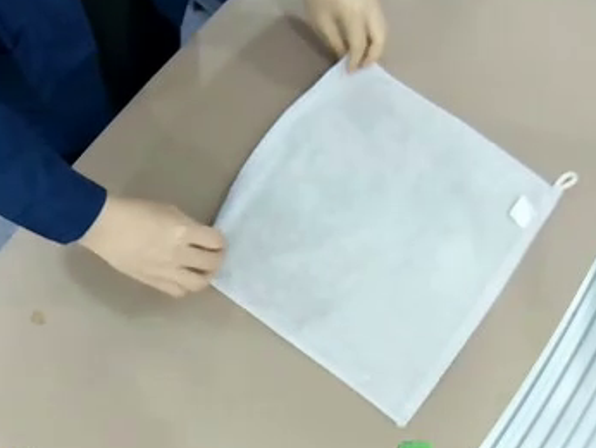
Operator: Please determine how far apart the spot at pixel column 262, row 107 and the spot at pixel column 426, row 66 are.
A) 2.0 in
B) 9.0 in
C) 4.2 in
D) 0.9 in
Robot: B
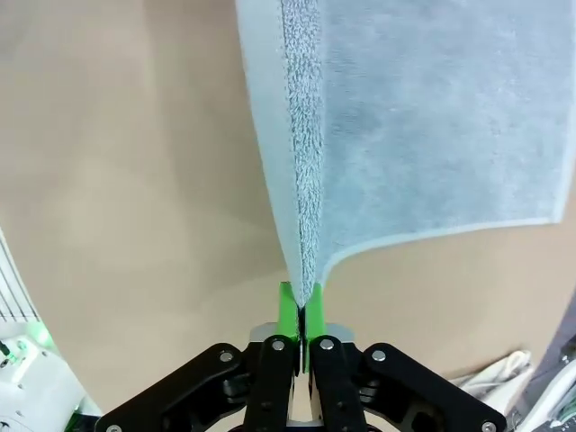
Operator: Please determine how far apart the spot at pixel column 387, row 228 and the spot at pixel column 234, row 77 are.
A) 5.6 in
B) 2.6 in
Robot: A
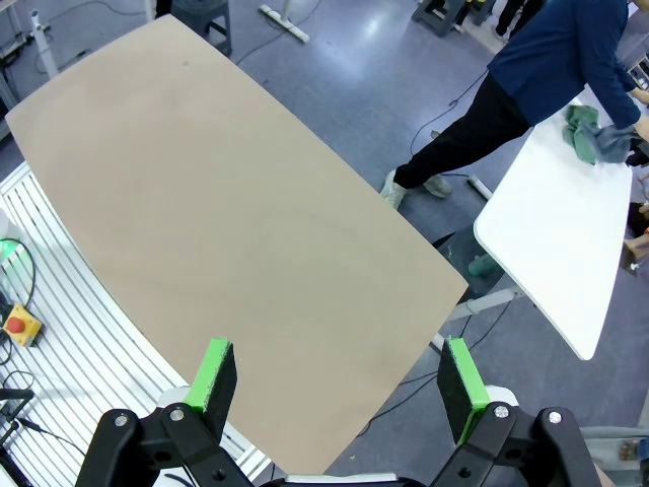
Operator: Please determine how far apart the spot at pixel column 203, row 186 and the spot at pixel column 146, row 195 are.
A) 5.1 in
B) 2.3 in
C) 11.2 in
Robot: A
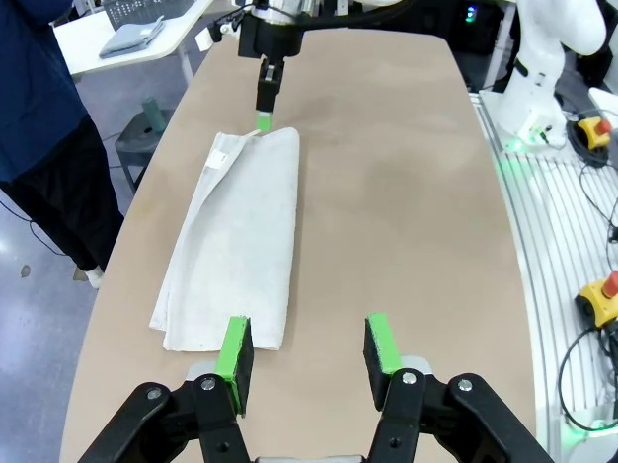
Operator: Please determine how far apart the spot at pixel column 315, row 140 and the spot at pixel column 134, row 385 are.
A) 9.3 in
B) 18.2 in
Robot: B
